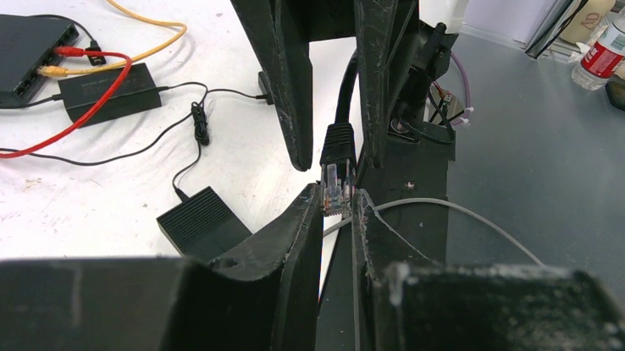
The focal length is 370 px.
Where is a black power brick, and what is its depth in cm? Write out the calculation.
Position in the image: (200, 220)
Edges: (174, 245), (230, 210)
Apparent size = sqrt((230 - 174)^2 + (245 - 210)^2) = 66 px
True size ≈ 6.6 cm
Distance from the camera = focal length * true size / apparent size = 370 * 6.6 / 66 = 37.0 cm
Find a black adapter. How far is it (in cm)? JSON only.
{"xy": [133, 98], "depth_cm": 47.5}
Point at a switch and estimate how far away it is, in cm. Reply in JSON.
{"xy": [28, 42], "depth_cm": 49.5}
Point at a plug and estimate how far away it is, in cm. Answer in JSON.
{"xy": [335, 188], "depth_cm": 13.3}
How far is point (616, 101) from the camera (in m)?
0.71
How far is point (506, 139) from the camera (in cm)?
59.6
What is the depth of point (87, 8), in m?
0.61
